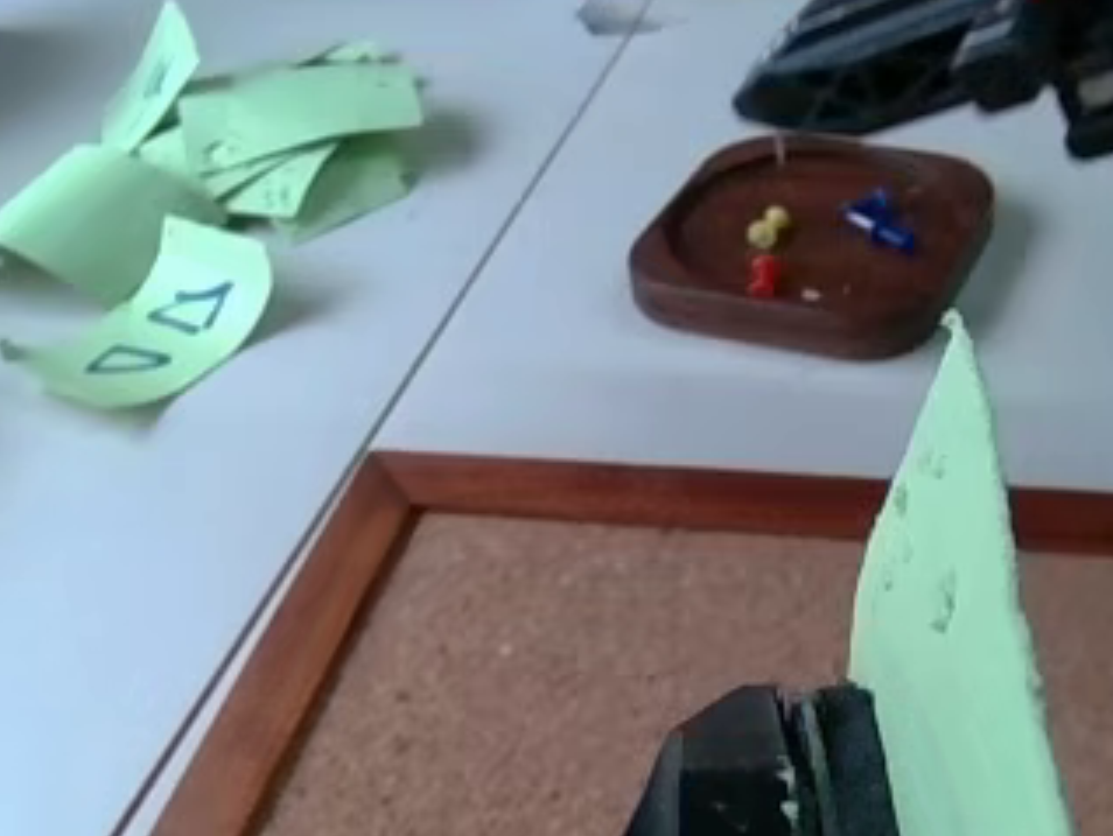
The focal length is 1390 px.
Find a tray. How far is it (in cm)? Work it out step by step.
Pixel: (691, 267)
Edges: (653, 221), (972, 269)
Span in the image = √((972 - 653)² + (269 - 221)²) = 323 px
Physical span ≈ 9.2 cm
Depth = focal length × physical span / span in the image = 1390 × 9.2 / 323 = 39.6 cm
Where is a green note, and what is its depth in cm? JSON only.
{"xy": [967, 620], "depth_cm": 7.3}
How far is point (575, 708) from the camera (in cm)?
26.5
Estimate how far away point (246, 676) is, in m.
0.277
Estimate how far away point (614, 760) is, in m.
0.255
